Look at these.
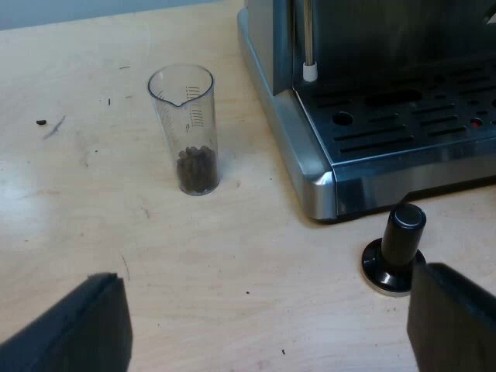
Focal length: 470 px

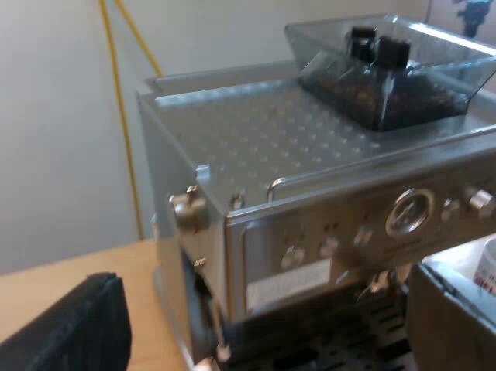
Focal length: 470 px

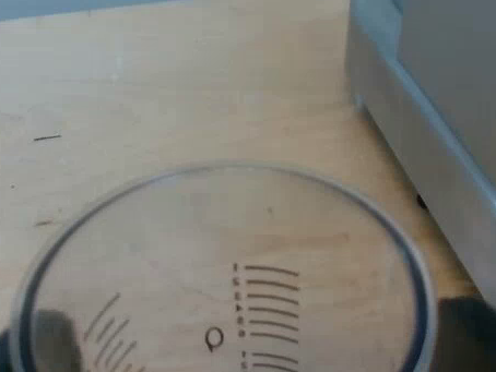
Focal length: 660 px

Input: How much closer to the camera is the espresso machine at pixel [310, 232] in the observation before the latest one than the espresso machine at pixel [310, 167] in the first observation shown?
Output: 2.7 in
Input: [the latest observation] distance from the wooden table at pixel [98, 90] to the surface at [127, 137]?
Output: 1.9 in
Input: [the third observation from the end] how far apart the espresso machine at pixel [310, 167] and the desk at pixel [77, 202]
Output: 8.6 in
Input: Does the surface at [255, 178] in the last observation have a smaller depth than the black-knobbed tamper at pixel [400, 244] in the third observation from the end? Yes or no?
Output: Yes
